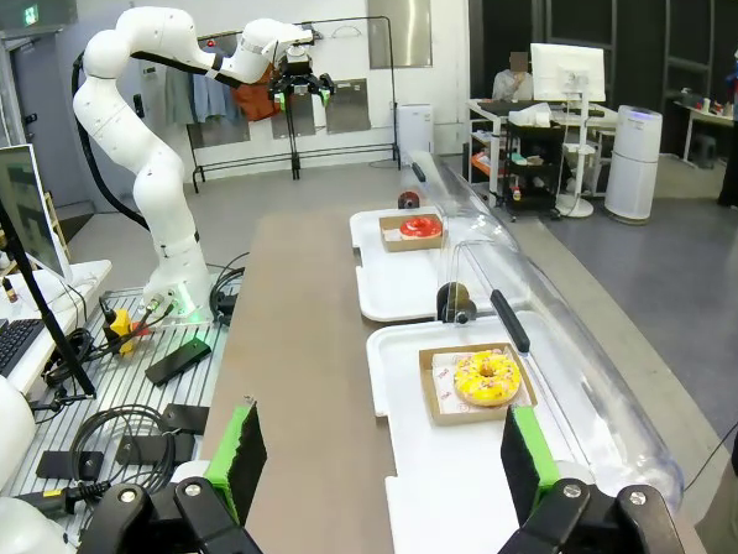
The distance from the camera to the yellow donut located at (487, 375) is 0.610 m.
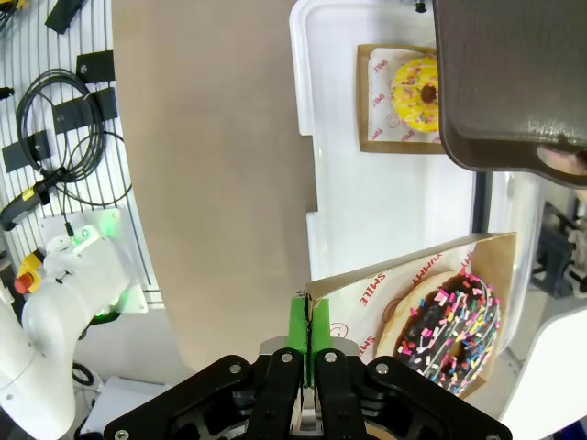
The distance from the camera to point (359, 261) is 0.466 m.
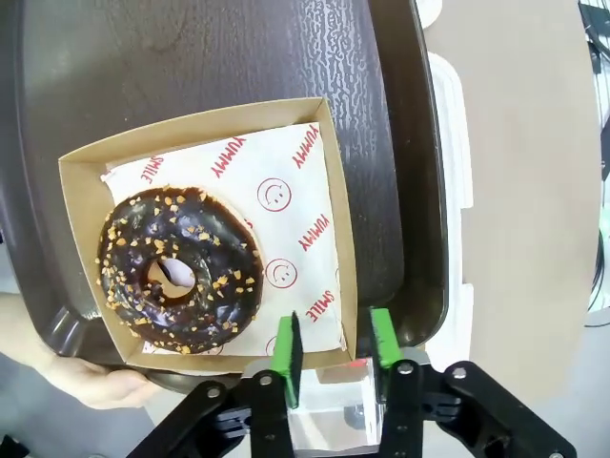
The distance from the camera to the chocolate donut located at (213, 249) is 0.146 m.
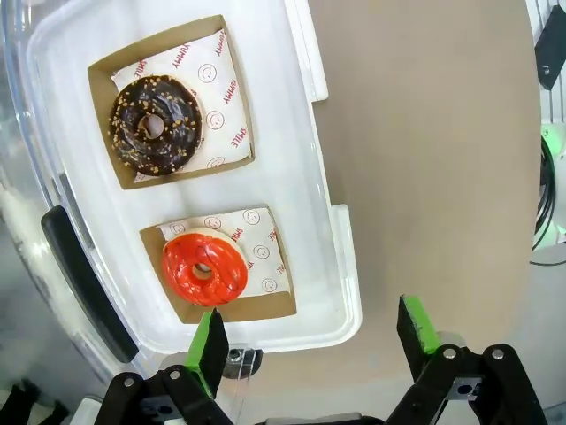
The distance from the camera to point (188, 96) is 0.257 m.
